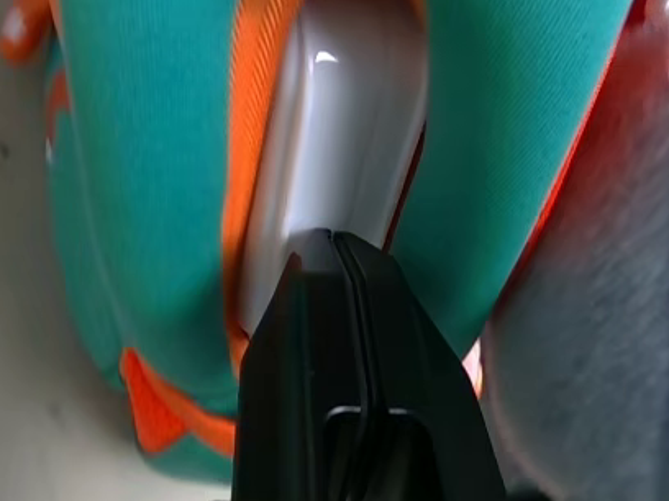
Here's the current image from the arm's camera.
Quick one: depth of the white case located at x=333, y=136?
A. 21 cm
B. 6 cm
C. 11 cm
C.

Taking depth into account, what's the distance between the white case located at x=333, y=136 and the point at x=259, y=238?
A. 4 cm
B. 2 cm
B.

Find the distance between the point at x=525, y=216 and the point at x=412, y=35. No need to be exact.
3 cm

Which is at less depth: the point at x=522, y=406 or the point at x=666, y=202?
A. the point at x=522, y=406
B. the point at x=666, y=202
B.

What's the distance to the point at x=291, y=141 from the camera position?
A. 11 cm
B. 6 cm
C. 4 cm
A.

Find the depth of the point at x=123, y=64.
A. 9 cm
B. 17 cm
A.

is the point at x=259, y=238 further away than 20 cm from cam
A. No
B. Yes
A.

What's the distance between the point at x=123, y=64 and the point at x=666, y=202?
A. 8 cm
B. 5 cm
A.

